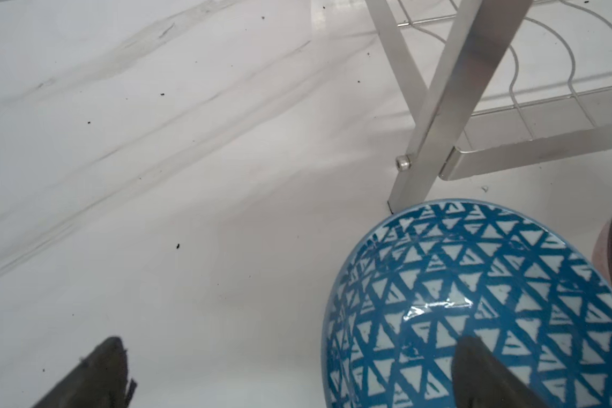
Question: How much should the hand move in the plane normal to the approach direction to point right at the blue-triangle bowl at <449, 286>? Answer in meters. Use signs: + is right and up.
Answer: (+0.082, -0.050)

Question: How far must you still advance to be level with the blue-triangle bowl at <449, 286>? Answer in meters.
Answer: 0.072

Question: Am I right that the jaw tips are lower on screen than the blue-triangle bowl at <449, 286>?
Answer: yes

